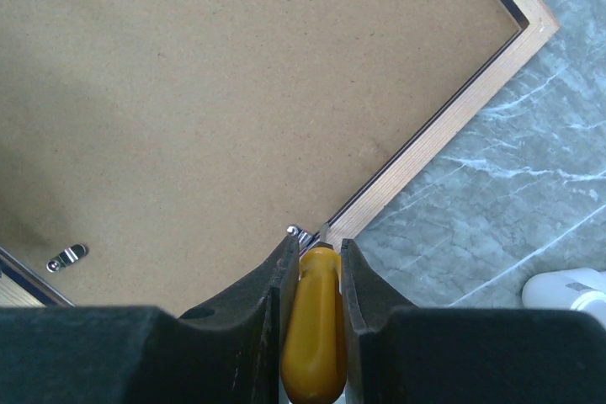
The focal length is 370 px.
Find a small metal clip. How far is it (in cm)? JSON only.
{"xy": [74, 252], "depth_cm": 19.7}
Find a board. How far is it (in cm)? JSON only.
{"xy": [188, 124], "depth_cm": 20.1}
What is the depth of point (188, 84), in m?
0.20
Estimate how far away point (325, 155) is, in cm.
21.4
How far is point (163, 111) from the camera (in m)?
0.20
